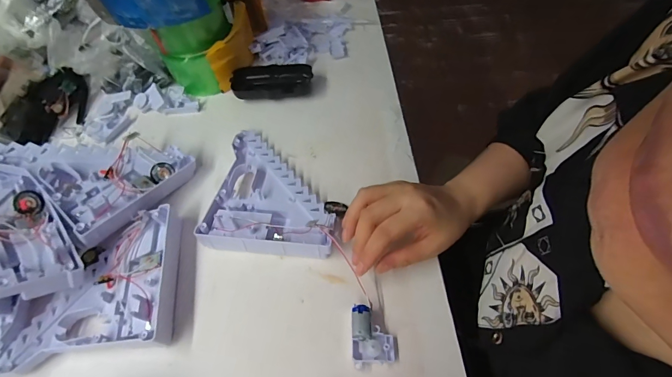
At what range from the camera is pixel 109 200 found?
36.1 cm

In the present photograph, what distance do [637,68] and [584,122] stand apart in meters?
0.051

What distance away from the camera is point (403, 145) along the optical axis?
42.9 cm

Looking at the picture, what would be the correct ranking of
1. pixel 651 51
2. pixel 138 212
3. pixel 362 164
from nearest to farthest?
pixel 651 51 < pixel 138 212 < pixel 362 164

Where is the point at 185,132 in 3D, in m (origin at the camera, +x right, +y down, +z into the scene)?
(-0.198, -0.074, 0.466)

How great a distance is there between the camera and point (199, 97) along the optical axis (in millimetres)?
499

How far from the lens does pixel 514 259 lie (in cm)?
30.6

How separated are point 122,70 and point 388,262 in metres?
0.466

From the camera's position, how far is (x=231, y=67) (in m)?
0.494

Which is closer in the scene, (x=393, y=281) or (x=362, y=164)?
(x=393, y=281)

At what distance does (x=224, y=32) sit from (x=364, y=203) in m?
0.340

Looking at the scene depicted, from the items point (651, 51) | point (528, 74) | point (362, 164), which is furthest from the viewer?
point (528, 74)

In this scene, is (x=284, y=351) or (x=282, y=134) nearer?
(x=284, y=351)

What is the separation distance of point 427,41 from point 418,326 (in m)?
1.630

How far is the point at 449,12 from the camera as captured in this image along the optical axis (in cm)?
172.7

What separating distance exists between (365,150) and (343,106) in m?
0.076

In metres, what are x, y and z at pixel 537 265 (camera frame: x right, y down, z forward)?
(0.159, 0.060, 0.279)

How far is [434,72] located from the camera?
1.485 meters

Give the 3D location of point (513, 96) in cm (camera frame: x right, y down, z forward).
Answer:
(73.5, -38.1, 146.5)

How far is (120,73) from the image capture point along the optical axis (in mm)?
510

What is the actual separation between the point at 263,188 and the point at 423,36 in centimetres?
157.1

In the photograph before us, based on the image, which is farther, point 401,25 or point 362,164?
point 401,25

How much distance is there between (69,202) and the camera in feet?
1.166
